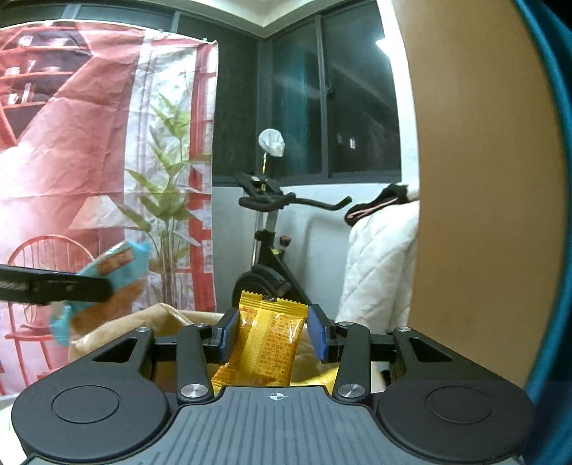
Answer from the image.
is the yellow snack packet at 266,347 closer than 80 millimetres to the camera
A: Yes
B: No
B: No
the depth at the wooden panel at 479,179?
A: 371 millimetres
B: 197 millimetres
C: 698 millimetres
A: 371 millimetres
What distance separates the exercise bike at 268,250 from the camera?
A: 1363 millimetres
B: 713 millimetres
A: 1363 millimetres
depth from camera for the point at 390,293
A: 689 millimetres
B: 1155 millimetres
A: 689 millimetres
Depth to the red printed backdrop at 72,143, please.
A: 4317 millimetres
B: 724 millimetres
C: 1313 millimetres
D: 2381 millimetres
B: 724 millimetres
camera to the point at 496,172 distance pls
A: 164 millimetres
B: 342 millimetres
B: 342 millimetres
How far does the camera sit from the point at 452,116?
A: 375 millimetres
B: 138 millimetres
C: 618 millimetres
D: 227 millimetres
A: 375 millimetres
